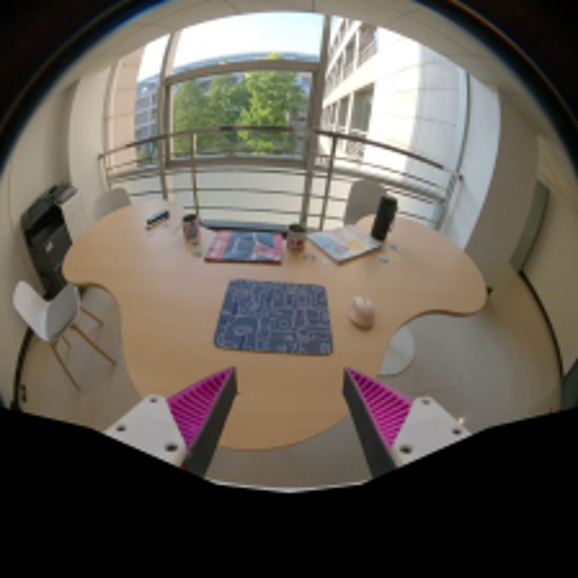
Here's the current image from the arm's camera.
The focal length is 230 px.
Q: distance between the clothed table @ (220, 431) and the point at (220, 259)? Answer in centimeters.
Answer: I can't spot any clothed table.
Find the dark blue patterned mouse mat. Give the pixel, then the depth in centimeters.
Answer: (272, 318), 61.2 cm
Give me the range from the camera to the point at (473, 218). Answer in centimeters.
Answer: About 153.9 cm from the camera.
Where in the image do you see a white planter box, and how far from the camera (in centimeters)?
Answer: I can't see the white planter box here.
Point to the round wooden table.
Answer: (156, 298)
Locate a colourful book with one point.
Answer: (246, 246)
